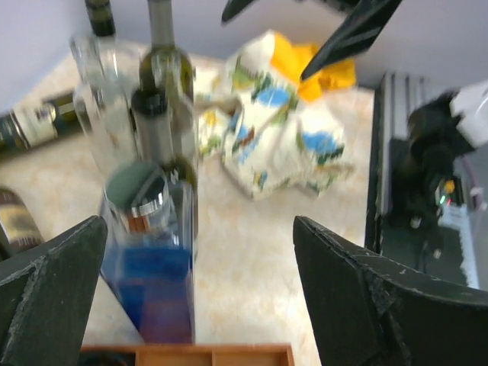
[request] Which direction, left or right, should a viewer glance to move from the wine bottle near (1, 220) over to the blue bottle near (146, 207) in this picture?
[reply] Right.
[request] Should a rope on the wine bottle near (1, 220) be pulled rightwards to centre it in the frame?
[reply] Yes.
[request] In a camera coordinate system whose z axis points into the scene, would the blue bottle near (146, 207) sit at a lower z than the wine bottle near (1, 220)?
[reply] Yes.
